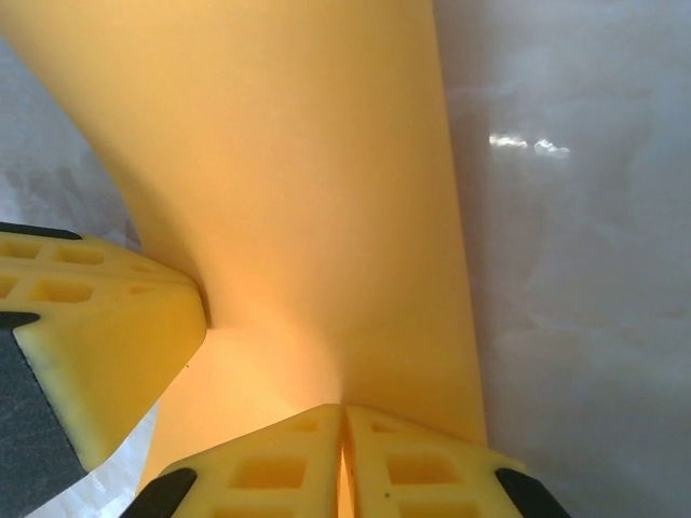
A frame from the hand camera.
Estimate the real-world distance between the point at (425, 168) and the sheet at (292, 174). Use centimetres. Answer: 2.6 cm
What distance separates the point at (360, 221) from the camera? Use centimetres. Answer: 7.3 cm
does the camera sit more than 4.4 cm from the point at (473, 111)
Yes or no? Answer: Yes
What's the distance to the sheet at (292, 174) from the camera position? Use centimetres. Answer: 7.8 cm
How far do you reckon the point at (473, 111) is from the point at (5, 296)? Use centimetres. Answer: 9.5 cm
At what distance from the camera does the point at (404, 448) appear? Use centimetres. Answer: 7.0 cm
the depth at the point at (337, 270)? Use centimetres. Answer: 7.9 cm
